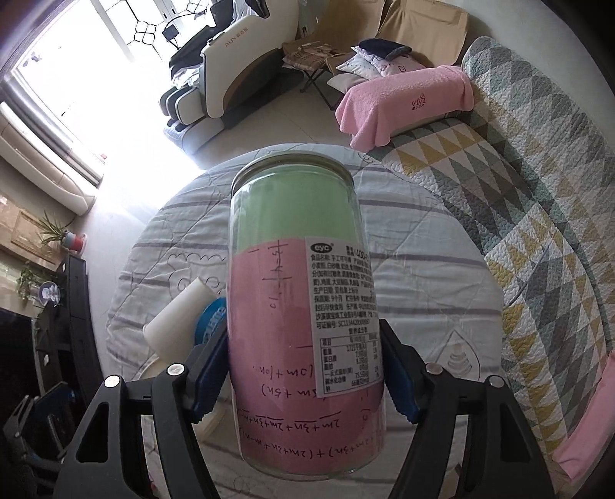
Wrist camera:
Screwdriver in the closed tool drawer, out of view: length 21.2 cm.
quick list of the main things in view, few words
labelled container, table, sofa, massage chair, cushions, plants
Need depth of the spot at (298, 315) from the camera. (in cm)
7.5
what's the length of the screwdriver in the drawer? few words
21.2 cm
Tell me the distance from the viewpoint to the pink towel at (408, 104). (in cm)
59.5
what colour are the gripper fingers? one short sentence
The gripper fingers are black.
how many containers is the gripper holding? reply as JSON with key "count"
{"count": 1}
